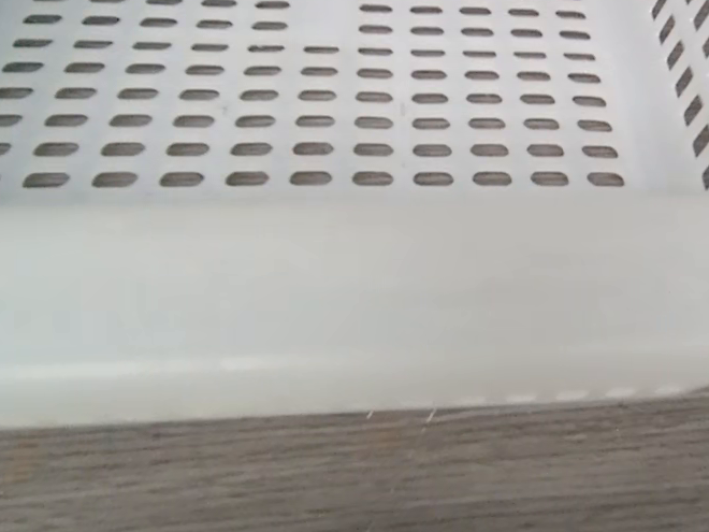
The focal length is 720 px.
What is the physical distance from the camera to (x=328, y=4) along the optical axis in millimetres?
229

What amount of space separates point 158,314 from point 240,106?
0.15 metres

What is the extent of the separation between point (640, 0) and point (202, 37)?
13.4 cm

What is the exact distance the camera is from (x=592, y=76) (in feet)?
0.67

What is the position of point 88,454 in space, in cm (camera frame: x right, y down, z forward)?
(-5.0, 3.5, 16.3)

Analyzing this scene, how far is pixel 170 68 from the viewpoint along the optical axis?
0.712 ft

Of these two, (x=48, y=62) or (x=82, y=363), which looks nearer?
(x=82, y=363)

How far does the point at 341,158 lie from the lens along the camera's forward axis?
19.3cm

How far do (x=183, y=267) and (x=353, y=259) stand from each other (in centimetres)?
1.4

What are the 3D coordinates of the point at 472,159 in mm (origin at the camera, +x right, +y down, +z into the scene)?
(32, -26, 189)

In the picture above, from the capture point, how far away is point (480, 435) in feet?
0.51

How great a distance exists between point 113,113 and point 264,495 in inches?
4.20

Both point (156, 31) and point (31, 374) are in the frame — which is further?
point (156, 31)

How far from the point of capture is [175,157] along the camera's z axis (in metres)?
0.20

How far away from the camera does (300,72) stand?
0.21 metres

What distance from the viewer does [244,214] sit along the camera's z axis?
0.221 ft

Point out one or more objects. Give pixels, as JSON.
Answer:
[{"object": "white basket", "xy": [315, 304]}]

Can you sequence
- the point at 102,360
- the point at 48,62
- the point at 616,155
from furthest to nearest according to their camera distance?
1. the point at 48,62
2. the point at 616,155
3. the point at 102,360
